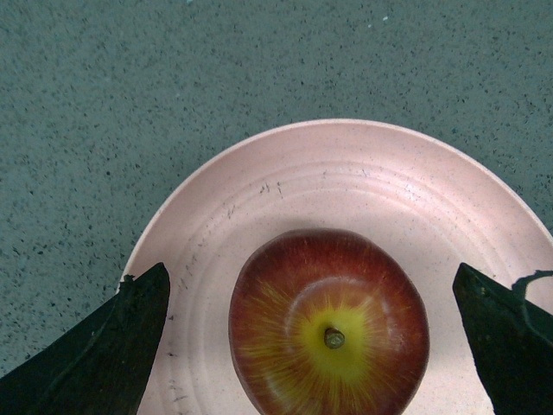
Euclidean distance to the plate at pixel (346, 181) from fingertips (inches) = 4.1
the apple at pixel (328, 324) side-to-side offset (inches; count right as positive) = 0.3
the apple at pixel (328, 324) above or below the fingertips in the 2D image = below
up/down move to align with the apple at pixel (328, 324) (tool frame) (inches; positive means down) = 0.8
